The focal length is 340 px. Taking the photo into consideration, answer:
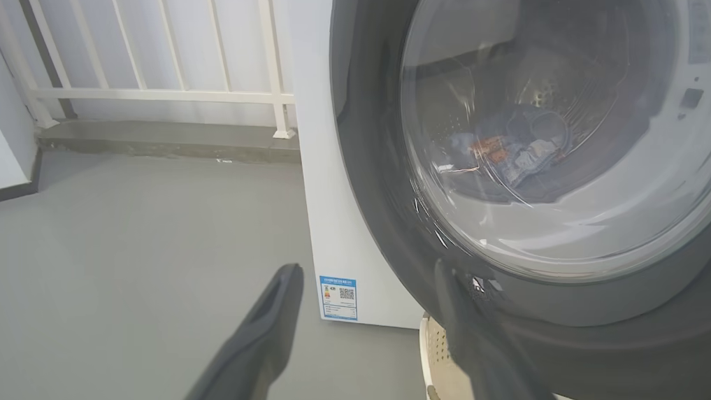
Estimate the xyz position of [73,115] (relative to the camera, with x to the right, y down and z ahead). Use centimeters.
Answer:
(-133.8, -40.0, 171.9)

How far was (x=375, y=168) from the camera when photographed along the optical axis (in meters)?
0.470

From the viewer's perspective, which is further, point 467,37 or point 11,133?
point 11,133

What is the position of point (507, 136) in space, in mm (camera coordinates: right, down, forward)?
(229, -95, 508)

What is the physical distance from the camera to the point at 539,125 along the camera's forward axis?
49.8 cm

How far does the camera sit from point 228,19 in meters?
1.287

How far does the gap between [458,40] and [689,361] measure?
0.395 meters

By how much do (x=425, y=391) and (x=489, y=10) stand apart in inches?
22.26

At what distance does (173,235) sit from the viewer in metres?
1.025

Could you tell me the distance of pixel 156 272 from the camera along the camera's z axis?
872 mm

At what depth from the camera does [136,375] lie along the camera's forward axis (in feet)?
1.979

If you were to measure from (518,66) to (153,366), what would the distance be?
0.779m

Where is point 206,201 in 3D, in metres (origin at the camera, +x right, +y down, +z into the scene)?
(-0.503, 0.007, 1.205)

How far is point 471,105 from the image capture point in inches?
19.26

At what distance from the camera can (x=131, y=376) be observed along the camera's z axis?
601 millimetres

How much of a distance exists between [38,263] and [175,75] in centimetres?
84.3

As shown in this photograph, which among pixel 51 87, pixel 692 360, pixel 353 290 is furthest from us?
pixel 51 87

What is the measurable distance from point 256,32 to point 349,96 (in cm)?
104.2

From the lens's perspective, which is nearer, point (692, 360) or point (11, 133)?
point (692, 360)

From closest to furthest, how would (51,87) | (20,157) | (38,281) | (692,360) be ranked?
1. (692,360)
2. (38,281)
3. (20,157)
4. (51,87)

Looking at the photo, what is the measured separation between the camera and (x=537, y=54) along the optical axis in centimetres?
43.8

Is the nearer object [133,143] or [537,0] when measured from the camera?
[537,0]

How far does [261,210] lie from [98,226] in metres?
0.493
